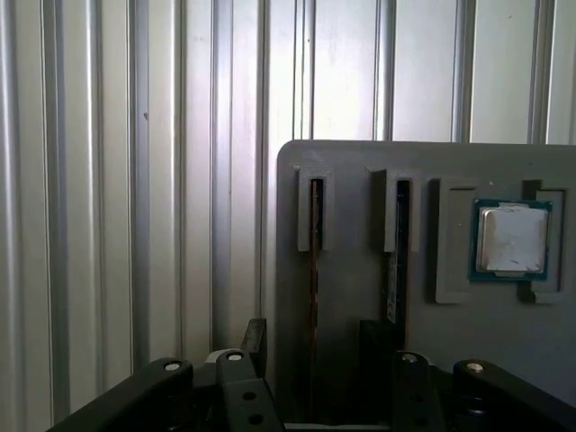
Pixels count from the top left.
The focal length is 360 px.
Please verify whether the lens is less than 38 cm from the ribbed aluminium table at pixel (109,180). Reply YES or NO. YES.
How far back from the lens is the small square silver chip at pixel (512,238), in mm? 159 mm.
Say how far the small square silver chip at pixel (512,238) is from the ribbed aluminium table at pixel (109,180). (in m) 0.190 m.
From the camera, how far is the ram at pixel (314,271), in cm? 16.5 cm.
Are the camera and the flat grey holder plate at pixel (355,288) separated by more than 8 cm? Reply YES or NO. YES.
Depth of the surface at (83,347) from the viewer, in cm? 17.6 cm.
